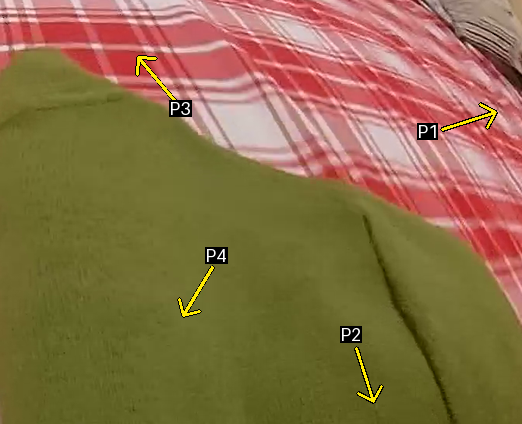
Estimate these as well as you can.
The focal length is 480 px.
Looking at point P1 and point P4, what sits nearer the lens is point P4.
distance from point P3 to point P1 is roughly 67.2 centimeters
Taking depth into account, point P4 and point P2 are 7.7 centimeters apart.
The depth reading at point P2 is 16.0 centimeters.
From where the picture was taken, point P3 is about 31.4 centimeters away.
